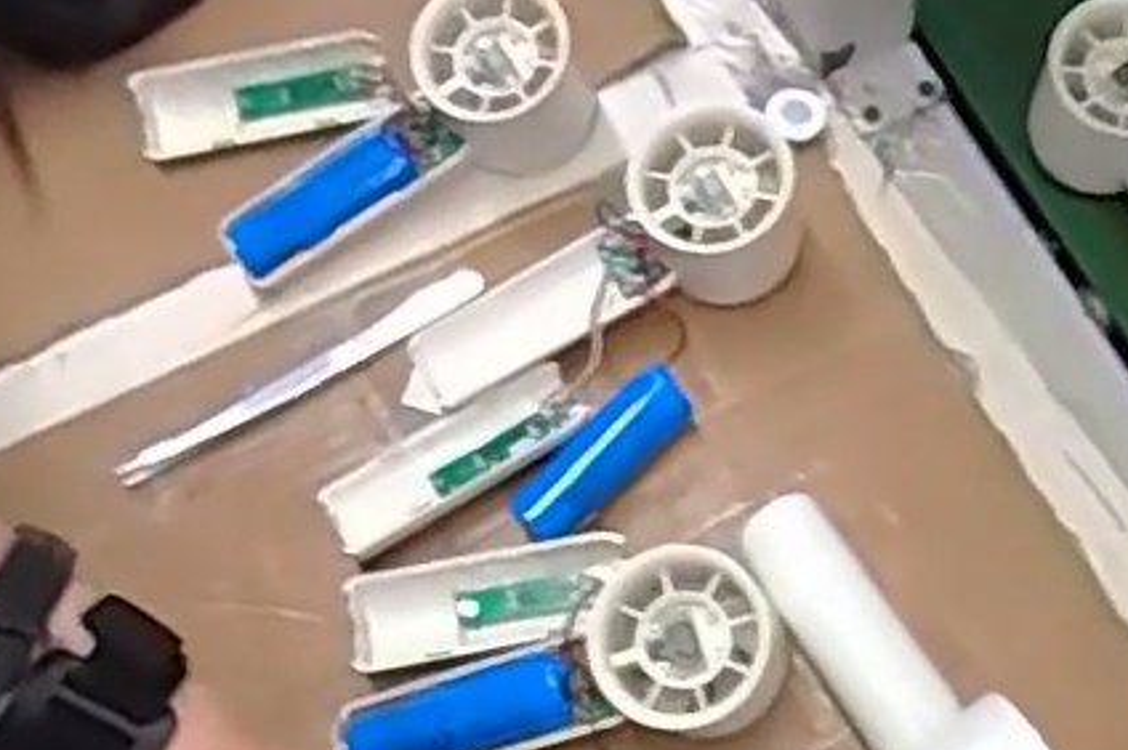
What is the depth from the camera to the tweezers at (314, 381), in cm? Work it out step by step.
Edge pixels: (122, 485), (481, 274)
True span parallel to the image plane ≈ 15.4 cm
Span in the image = √((481 − 122)² + (485 − 274)²) = 416 px
Focal length ≈ 1500 px
Distance from the camera = focal length × true span / span in the image = 1500 × 15.4 / 416 = 55.5 cm
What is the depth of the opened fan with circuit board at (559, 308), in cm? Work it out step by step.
Edge pixels: (320, 502), (792, 153)
True span parallel to the image plane ≈ 20.8 cm
Span in the image = √((792 − 320)² + (502 − 153)²) = 587 px
Distance from the camera = focal length × true span / span in the image = 1500 × 20.8 / 587 = 53.2 cm
